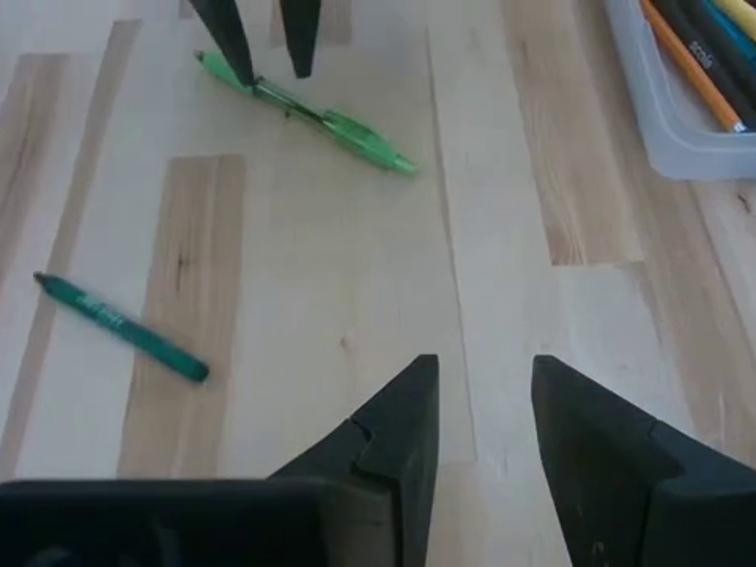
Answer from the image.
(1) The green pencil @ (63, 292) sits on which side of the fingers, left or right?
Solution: left
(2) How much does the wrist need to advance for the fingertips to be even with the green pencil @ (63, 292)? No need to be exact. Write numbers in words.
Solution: one hundred three millimetres
